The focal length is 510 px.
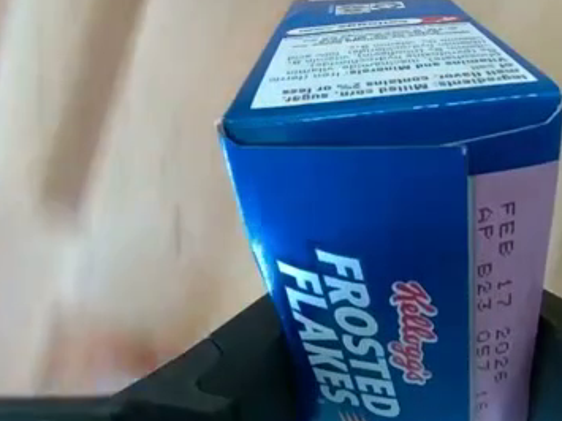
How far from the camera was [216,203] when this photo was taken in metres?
0.210

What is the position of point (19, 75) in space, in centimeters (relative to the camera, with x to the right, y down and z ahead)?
(-9.4, -5.0, 20.5)

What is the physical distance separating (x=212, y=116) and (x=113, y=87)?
38 mm

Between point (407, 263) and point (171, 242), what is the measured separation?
164 mm

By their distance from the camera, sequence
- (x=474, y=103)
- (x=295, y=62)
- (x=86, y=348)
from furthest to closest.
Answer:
(x=86, y=348) > (x=295, y=62) > (x=474, y=103)

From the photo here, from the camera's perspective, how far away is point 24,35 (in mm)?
201

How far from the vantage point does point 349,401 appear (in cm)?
7.7

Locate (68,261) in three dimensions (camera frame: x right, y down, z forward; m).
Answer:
(-0.084, 0.021, 0.223)

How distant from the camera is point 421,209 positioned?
0.059 meters

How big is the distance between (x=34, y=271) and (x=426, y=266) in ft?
0.659

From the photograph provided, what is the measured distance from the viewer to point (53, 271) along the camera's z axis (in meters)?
0.225

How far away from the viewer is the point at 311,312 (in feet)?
0.231

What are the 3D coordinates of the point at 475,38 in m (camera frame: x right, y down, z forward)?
(0.031, -0.028, 0.078)

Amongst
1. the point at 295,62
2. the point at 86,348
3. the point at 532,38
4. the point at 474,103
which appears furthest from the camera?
the point at 86,348

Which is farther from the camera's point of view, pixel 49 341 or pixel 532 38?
pixel 49 341

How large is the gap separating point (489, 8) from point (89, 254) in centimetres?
18.3

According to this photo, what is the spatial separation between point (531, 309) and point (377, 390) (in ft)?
0.083

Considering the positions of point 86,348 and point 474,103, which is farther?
point 86,348

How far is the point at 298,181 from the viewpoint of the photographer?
0.199 feet

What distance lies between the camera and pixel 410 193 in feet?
0.191

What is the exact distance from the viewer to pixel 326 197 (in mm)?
61

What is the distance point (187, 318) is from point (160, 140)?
75mm

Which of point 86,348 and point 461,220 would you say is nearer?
point 461,220
